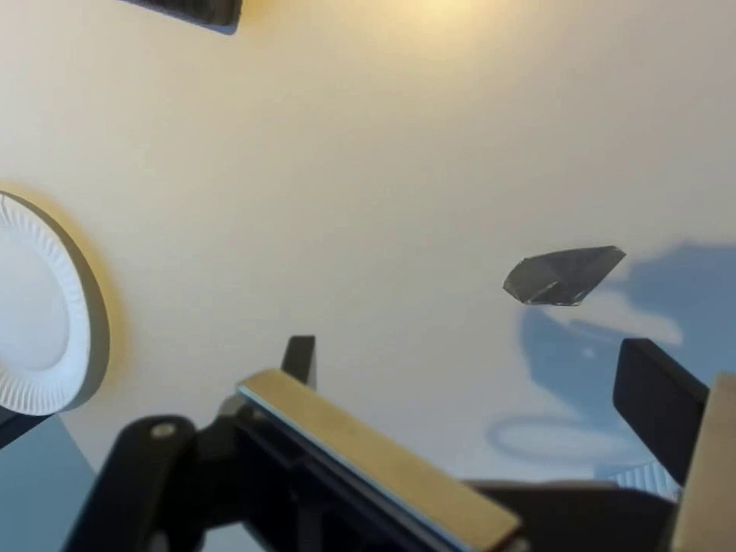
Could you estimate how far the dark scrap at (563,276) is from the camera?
Approximately 35.5 centimeters

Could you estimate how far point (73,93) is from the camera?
Approximately 43.3 centimeters

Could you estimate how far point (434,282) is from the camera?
Approximately 38.8 centimeters

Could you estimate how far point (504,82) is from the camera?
Approximately 32.7 centimeters

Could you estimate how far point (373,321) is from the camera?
Approximately 41.5 centimeters

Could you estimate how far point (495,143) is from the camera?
Approximately 34.1 centimeters

